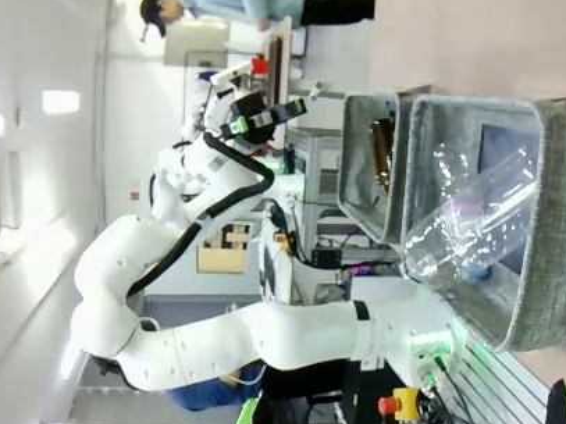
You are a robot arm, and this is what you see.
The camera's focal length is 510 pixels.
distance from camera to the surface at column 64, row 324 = 413 centimetres
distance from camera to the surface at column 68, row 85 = 440 centimetres
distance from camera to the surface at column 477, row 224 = 53 centimetres
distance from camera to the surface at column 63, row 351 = 397 centimetres
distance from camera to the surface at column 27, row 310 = 330 centimetres
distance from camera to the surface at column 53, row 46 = 389 centimetres
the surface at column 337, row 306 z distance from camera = 94 centimetres
